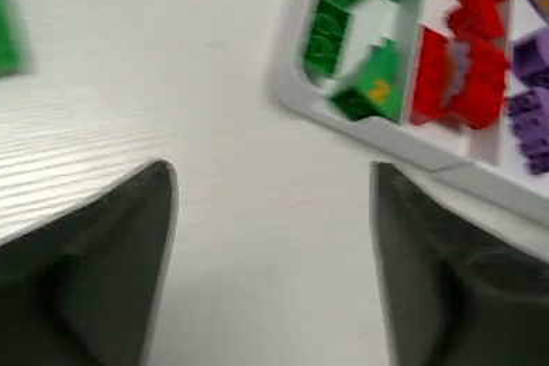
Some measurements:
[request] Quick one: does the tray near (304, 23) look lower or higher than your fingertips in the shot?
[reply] Higher.
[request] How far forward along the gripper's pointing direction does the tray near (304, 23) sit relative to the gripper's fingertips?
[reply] About 156 millimeters.
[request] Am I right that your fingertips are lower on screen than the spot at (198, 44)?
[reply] Yes.
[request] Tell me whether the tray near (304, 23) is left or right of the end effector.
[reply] Right.
